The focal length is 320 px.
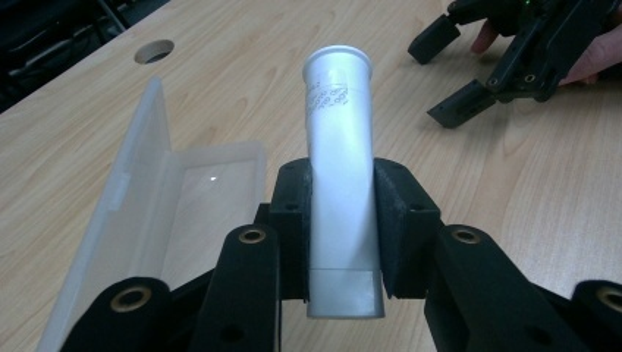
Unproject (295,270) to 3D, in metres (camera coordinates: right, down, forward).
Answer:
(-0.004, 0.024, 0.081)

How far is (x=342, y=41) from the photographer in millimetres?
333

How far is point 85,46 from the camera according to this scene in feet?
4.893

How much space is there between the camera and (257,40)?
35.8cm

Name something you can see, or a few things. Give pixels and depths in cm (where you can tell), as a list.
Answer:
- silver tube (342,182): 9.6 cm
- wooden table (514,198): 20.4 cm
- open clear plastic case (147,213)

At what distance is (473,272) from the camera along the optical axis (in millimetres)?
61

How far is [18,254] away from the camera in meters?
0.234

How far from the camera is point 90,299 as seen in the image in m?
0.126

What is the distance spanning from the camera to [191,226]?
22.5 centimetres

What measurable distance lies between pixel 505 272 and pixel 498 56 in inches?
11.29

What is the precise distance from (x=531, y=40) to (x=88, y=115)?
0.385 meters

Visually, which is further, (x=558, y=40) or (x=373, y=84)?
(x=373, y=84)

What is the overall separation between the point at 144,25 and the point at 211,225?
0.343 metres

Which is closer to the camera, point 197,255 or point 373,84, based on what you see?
point 197,255

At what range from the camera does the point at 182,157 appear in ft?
0.856

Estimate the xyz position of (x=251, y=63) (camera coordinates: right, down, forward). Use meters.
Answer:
(-0.063, -0.118, 0.333)

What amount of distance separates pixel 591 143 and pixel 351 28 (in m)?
0.240

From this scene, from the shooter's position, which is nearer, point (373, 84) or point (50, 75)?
point (373, 84)
